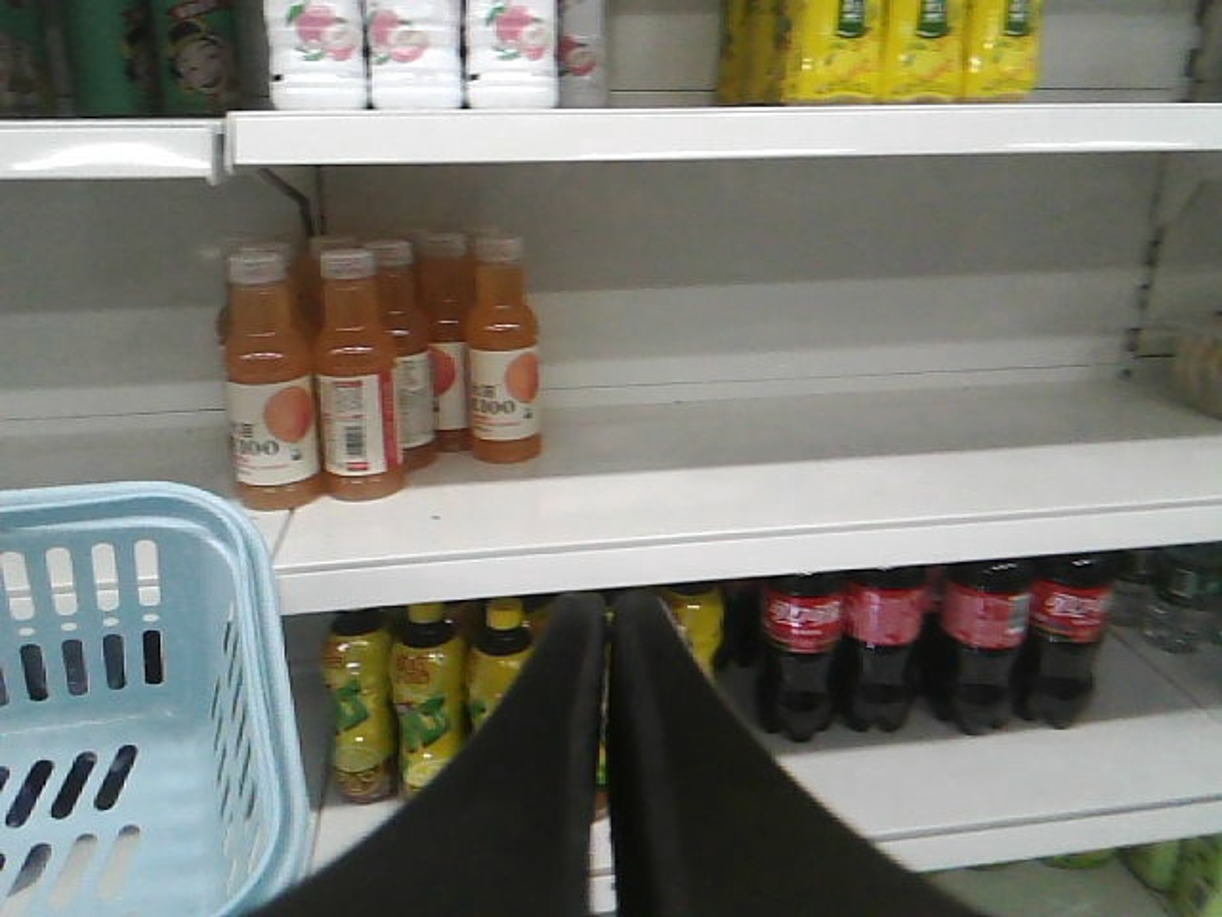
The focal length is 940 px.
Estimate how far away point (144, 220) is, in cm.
88.4
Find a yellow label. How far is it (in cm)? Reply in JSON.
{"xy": [990, 33], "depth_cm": 69.6}
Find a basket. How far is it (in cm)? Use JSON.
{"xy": [155, 784], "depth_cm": 43.9}
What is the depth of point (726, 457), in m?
0.854
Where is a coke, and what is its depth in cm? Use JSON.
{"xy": [804, 602], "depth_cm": 88.4}
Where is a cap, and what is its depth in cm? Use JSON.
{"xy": [346, 262], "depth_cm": 71.9}
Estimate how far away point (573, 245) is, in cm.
96.0
